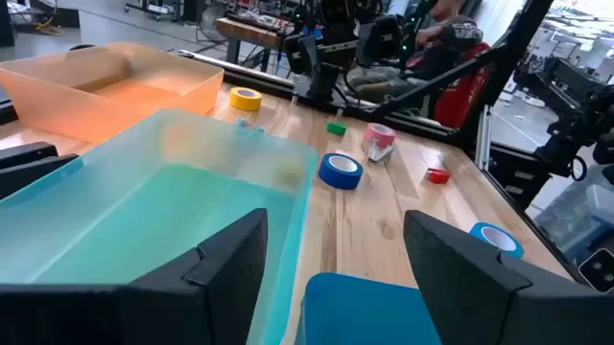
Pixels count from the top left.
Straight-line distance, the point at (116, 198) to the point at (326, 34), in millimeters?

Roughly 409 mm.

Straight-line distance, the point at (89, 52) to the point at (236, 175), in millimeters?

Roughly 332 mm.

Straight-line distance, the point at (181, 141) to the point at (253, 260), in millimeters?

Roughly 304 mm.

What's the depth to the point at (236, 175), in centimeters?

Roughly 37.5 cm.

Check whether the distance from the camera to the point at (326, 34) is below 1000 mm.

Yes.

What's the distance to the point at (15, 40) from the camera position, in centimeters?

Roughly 247.1 cm.

